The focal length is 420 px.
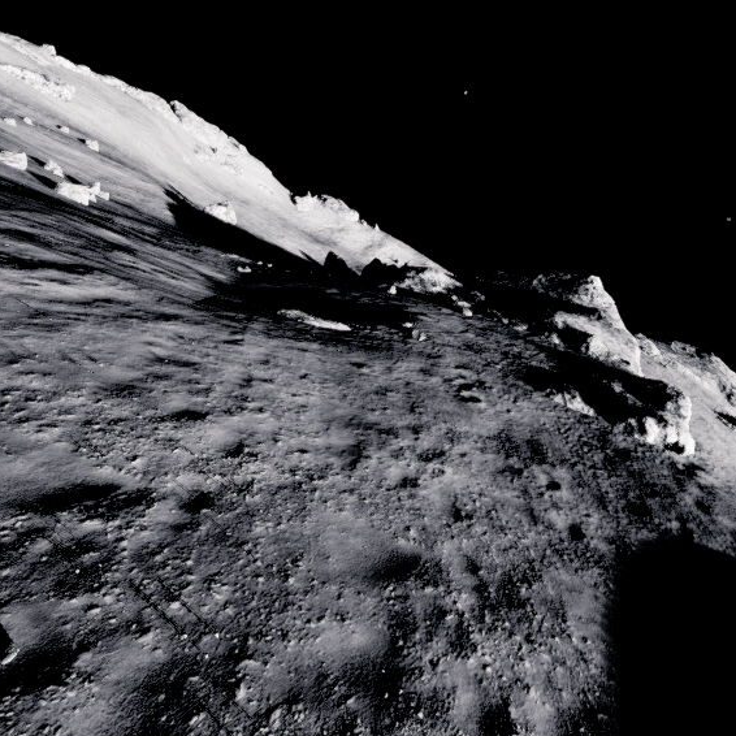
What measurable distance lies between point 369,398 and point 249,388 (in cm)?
348

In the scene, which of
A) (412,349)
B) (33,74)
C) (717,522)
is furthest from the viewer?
(33,74)

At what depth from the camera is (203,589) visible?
4296 mm

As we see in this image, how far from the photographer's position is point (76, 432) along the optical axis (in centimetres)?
558

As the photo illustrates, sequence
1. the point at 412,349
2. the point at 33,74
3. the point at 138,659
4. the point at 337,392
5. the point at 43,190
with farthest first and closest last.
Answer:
1. the point at 33,74
2. the point at 43,190
3. the point at 412,349
4. the point at 337,392
5. the point at 138,659

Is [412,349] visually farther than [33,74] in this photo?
No

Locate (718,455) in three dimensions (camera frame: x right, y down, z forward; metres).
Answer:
(16.90, 4.25, 19.92)

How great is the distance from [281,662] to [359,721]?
0.85 meters

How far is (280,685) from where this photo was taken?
367 cm

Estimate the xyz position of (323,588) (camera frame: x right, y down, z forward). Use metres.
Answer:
(-0.53, 2.58, 4.82)

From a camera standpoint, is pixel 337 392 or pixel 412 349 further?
pixel 412 349

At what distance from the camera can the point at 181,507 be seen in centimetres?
523

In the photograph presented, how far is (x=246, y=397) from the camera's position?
8390mm

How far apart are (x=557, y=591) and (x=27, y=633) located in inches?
271

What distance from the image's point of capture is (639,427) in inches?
699

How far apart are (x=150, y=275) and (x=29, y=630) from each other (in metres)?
12.8

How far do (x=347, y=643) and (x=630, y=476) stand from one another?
12.9 m

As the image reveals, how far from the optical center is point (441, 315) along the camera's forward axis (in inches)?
1075

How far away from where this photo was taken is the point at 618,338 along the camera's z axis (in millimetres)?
34071

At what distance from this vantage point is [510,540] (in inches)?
299

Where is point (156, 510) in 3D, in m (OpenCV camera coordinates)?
(-2.56, 1.73, 5.04)

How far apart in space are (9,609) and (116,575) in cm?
81

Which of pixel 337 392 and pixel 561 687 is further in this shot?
pixel 337 392
